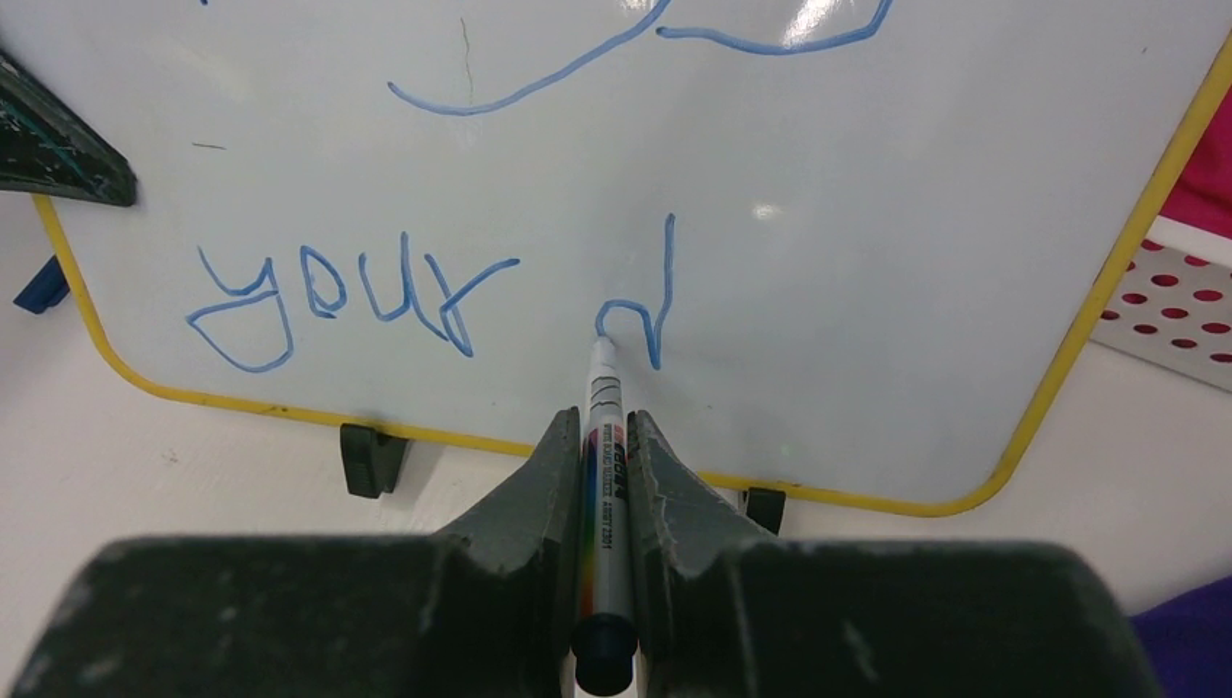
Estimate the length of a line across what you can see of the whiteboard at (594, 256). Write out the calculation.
Real size ≈ 36.1 cm
Edge pixels: (61, 256), (1106, 256)
Size in the image = 1106 - 61 = 1045 px
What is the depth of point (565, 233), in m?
0.204
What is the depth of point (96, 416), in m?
0.284
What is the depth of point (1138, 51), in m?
0.158
